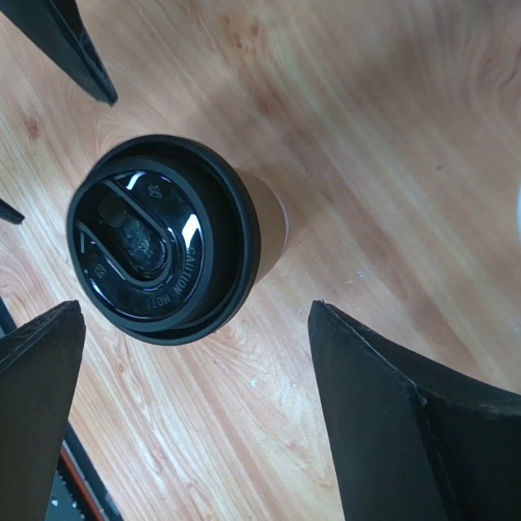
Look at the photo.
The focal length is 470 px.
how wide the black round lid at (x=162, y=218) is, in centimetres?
Something like 7.9cm.
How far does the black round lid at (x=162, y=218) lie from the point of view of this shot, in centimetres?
It's 17.6cm away.
